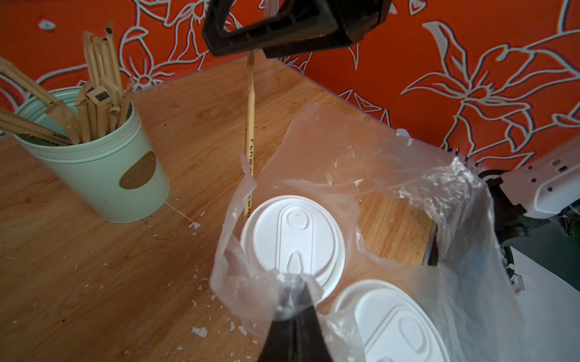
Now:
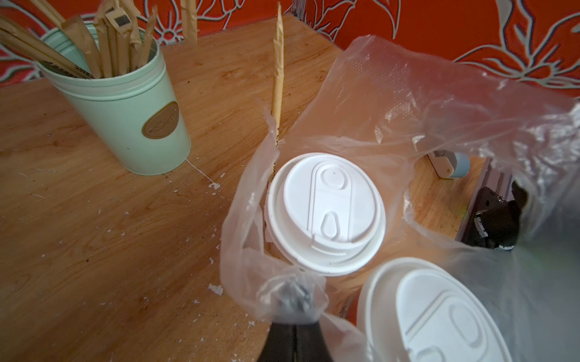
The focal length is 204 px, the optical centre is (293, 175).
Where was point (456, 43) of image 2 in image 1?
[408, 72]
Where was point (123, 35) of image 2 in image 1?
[103, 107]
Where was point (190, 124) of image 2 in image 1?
[168, 166]
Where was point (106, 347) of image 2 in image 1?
out of view
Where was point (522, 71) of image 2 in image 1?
[465, 92]
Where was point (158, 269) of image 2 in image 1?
[139, 319]
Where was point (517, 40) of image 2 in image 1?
[457, 68]
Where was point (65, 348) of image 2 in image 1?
out of view
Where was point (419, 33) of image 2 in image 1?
[376, 64]
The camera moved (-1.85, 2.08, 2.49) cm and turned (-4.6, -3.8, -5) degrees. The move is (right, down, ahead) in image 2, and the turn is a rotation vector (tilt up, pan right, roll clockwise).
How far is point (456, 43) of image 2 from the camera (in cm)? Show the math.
In image 1: (408, 72)
Lens distortion: small, but non-square pixels can throw off triangulation
Estimated depth ~ 51.4 cm
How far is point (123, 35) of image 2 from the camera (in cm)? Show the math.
In image 1: (103, 107)
Lens distortion: small, but non-square pixels can throw off triangulation
Estimated depth ~ 17.2 cm
